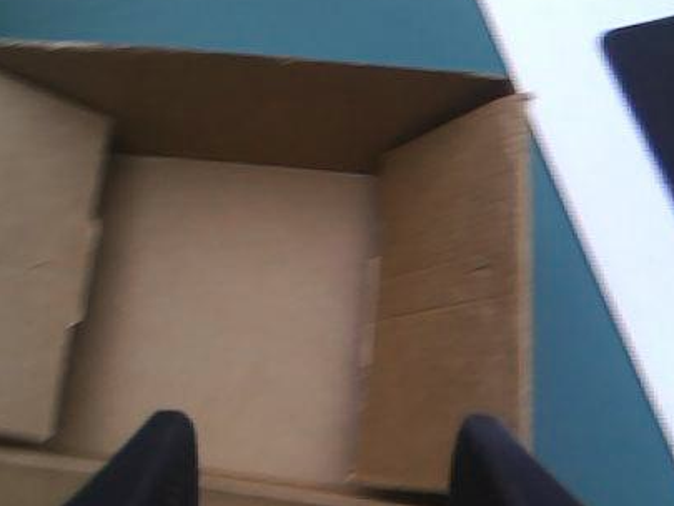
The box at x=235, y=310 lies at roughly 445 millimetres from the camera.
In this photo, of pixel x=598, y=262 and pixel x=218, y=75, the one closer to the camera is pixel x=218, y=75.
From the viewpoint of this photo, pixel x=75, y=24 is 515 millimetres away.
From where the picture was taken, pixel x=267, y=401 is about 427 millimetres away.
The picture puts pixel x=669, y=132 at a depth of 482 millimetres.
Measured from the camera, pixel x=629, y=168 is 474 millimetres away.
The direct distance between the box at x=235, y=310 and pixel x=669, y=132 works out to 269 millimetres.
